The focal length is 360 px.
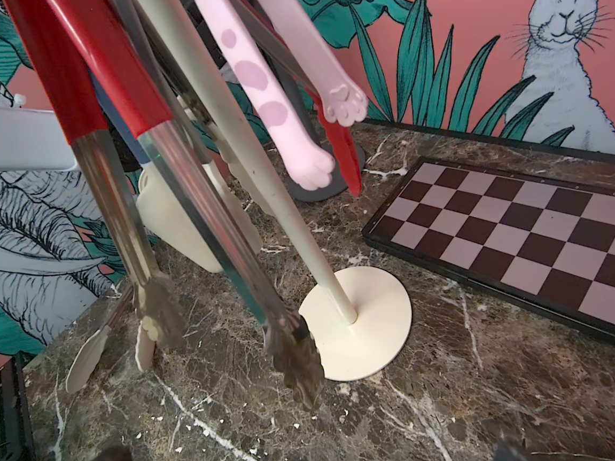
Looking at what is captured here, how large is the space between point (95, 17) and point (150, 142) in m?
0.050

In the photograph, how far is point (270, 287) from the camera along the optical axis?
0.203m

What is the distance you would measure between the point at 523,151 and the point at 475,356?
0.282m

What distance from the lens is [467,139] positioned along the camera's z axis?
1.768 ft

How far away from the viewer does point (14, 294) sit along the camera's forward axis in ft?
2.022

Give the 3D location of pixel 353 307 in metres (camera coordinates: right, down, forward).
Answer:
(0.054, 0.086, 0.419)

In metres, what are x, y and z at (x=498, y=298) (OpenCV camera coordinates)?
(0.194, 0.066, 0.362)

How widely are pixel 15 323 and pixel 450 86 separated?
82.2 centimetres

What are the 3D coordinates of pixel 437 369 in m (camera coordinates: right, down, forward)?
(0.126, 0.127, 0.340)

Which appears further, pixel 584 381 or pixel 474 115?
pixel 474 115

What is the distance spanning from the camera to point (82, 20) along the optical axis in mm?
152

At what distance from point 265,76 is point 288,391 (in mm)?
317

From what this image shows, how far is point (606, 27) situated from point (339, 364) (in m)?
0.428

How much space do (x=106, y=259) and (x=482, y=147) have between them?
2.247ft

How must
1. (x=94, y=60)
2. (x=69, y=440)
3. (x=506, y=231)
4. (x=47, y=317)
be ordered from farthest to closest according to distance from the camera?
(x=47, y=317), (x=69, y=440), (x=506, y=231), (x=94, y=60)

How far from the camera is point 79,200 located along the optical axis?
0.639 m

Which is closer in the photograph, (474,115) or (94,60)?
(94,60)

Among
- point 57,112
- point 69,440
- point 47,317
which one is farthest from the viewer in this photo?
point 47,317

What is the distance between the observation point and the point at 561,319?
1.031 ft

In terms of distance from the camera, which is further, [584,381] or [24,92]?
[24,92]

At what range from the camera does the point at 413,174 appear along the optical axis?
0.492 meters

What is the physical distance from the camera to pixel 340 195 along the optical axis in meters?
0.571

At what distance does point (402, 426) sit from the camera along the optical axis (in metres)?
0.319
